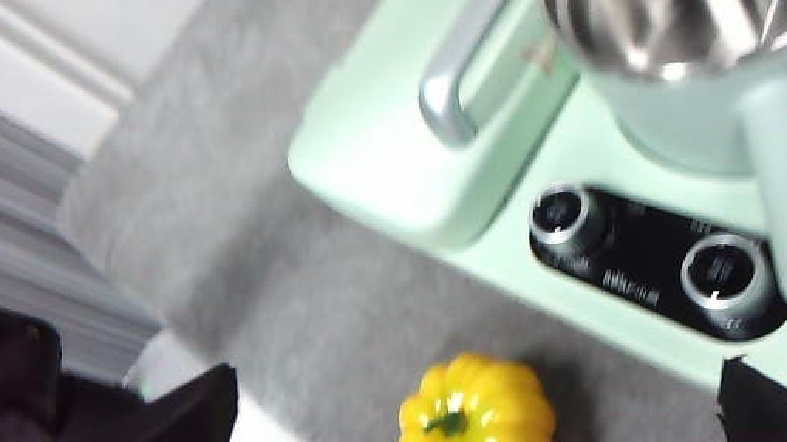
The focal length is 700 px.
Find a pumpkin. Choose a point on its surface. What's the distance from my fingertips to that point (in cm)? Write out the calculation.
Where the fingertips would meet: pixel (481, 384), depth: about 12.3 cm
Pumpkin: pixel (476, 436), depth: about 33.6 cm
Forward = object depth - fingertip depth = 33.6 - 12.3 = 21.3 cm
Right of the fingertips: about -0.1 cm
Down from the fingertips: about 7.6 cm
Straight-line distance = sqrt(forward^2 + right^2 + down^2) = sqrt(21.3^2 + (-0.1)^2 + 7.6^2) = 22.6 cm
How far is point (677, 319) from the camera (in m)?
0.302
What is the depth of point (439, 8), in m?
0.433
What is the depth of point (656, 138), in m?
0.317
